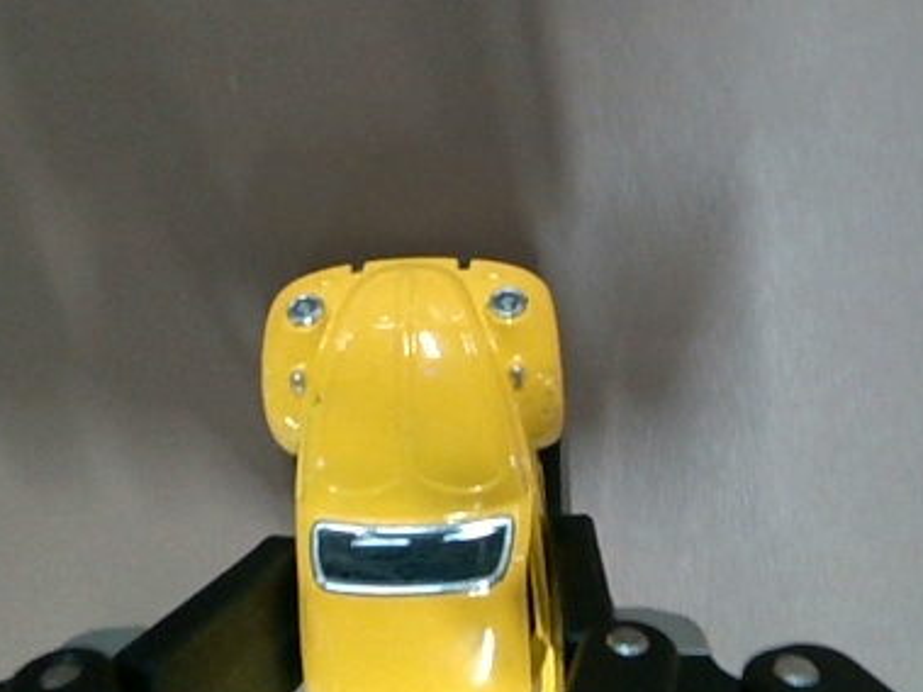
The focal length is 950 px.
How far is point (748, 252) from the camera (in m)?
0.153
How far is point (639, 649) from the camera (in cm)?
11.4
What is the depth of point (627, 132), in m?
0.150
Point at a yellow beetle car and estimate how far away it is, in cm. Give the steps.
Location: (410, 542)
Opposite edges: (298, 527), (544, 527)
Size in pixels = 544 - 298 = 246 px
True size ≈ 3.5 cm
Distance from the camera = focal length × true size / size in pixels = 950 × 3.5 / 246 = 13.5 cm
